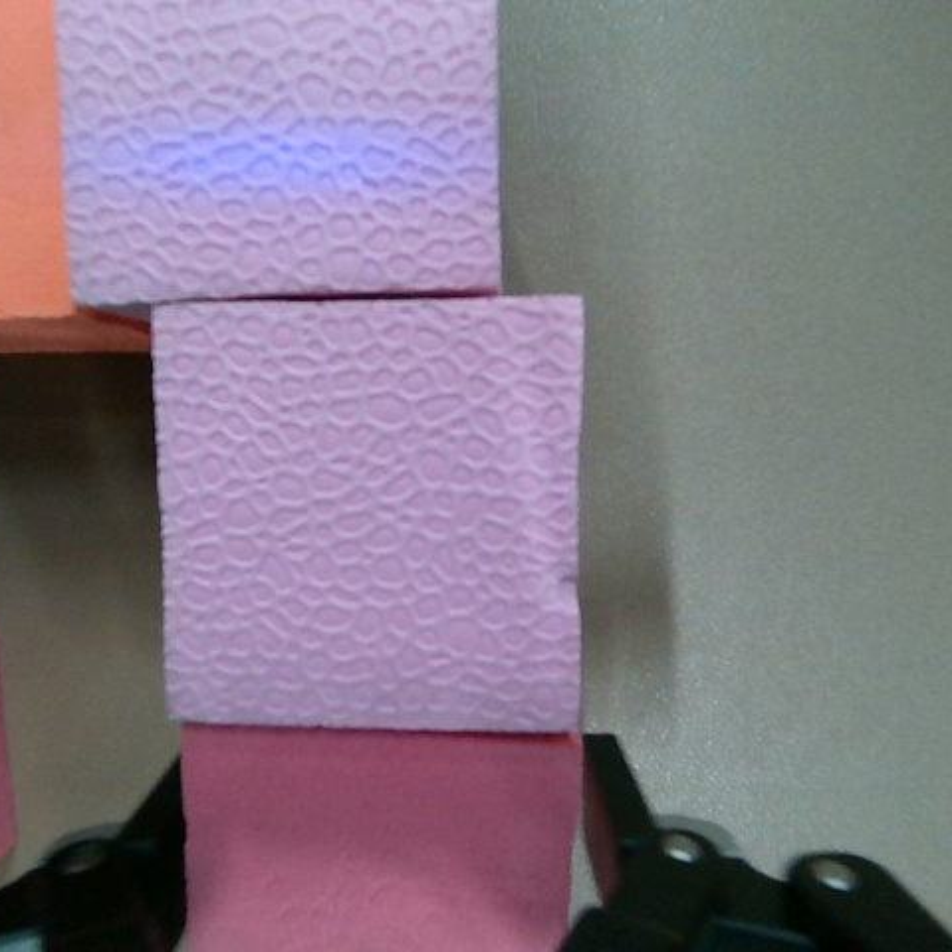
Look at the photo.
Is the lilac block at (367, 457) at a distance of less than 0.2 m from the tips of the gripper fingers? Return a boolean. True
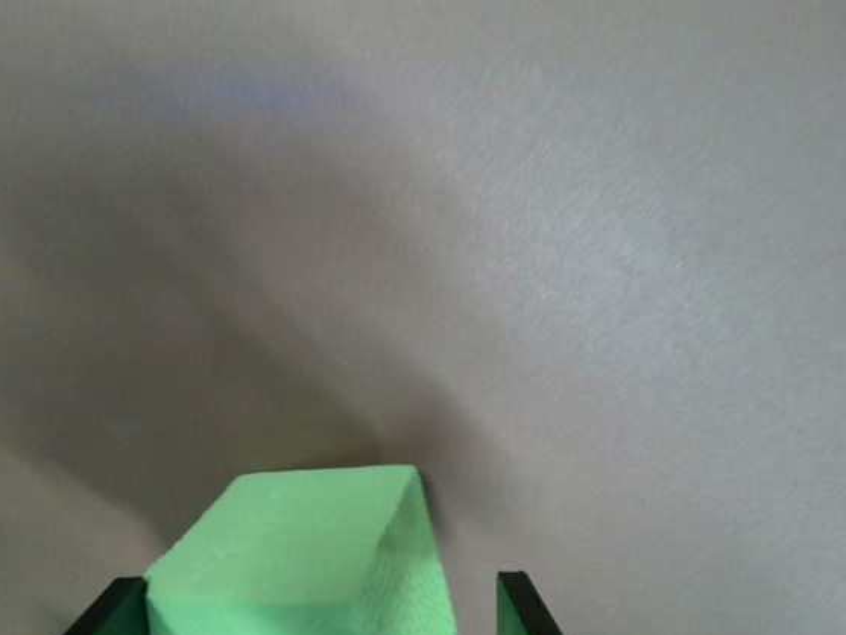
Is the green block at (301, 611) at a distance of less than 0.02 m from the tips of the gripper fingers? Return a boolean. False
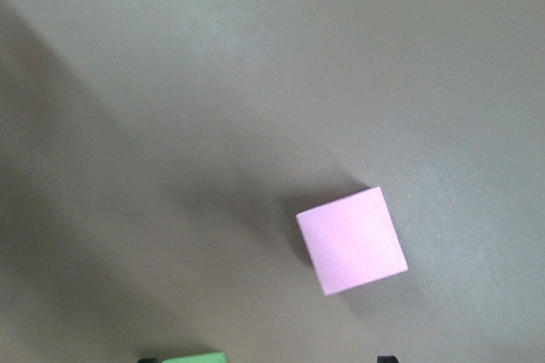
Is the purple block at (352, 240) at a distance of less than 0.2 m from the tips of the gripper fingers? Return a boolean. True
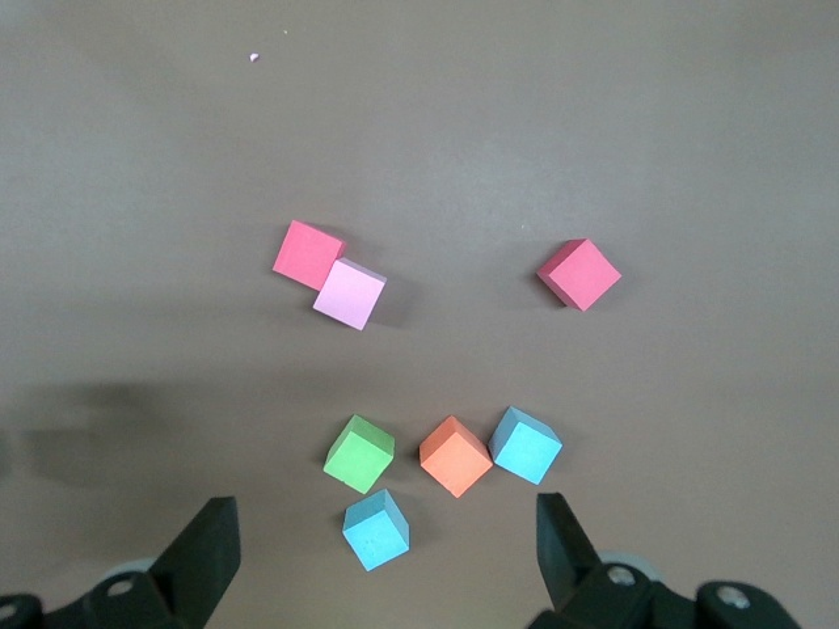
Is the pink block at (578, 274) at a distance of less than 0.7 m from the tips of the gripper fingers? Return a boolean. True
